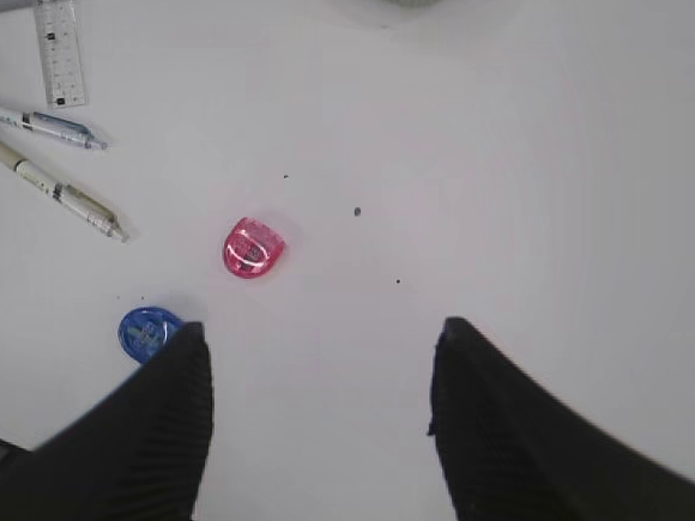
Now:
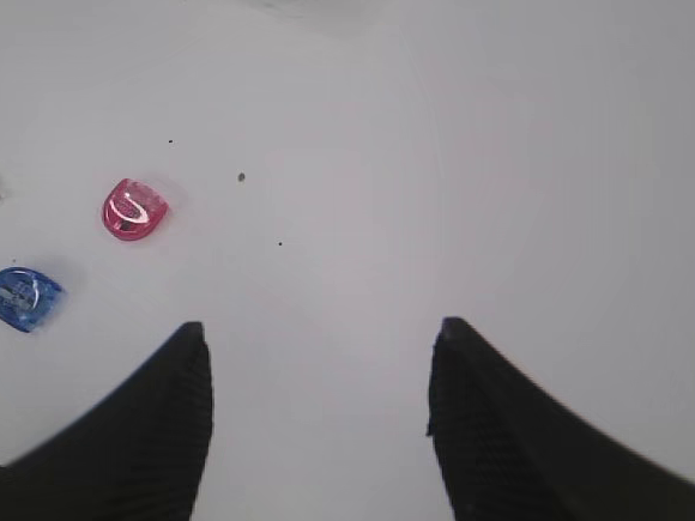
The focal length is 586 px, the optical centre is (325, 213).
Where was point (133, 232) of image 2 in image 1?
[251, 271]
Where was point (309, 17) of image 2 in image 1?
[426, 36]
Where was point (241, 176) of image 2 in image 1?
[357, 210]
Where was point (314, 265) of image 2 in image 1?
[433, 304]
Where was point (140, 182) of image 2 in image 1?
[258, 220]
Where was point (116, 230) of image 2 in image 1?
[236, 269]
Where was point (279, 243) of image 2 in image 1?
[397, 281]
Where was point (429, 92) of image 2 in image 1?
[560, 112]
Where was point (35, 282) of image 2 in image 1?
[164, 323]
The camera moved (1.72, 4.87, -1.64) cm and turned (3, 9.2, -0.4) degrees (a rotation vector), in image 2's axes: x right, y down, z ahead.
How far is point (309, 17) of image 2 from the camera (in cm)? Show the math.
Match in image 1: (426, 36)
Lens distortion: small
With the camera's turn undone = (426, 36) rotated by (-3, -9.2, 0.4) degrees = (331, 72)
Parallax in y = 72 - 17 = 55 px
Pixels from centre = 72 - 213 = -141 px
Depth = (focal length × move down - pixels from centre × move ahead) / parallax = (586 × 4.87 - (-141) × (-1.64)) / 55 = (2853.82 - 231.24) / 55 = 2622.58 / 55 = 47.7 cm
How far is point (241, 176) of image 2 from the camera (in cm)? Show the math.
Match in image 1: (357, 210)
Lens distortion: small
With the camera's turn undone = (357, 210) rotated by (-3, -9.2, 0.4) degrees = (263, 241)
Parallax in y = 241 - 176 = 65 px
Pixels from centre = 241 - 213 = 28 px
Depth = (focal length × move down - pixels from centre × move ahead) / parallax = (586 × 4.87 - 28 × (-1.64)) / 65 = (2853.82 - (-45.92)) / 65 = 2899.74 / 65 = 44.6 cm
